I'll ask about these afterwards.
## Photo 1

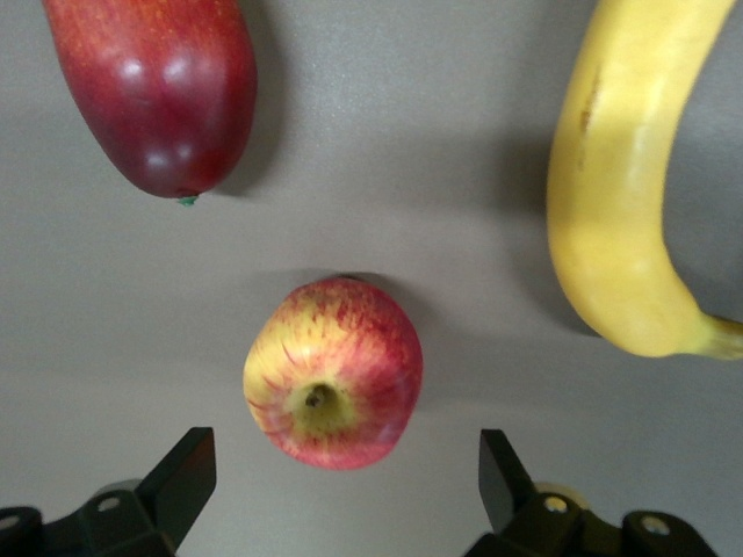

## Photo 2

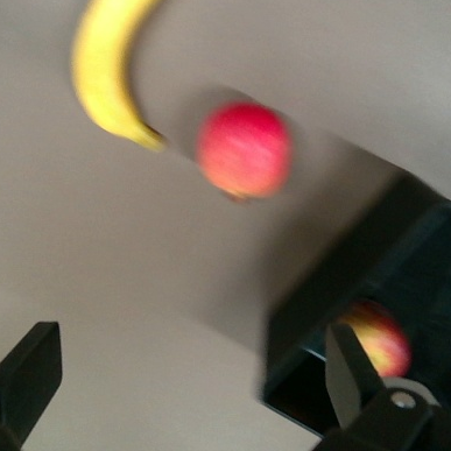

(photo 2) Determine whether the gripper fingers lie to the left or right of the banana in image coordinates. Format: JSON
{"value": "right"}

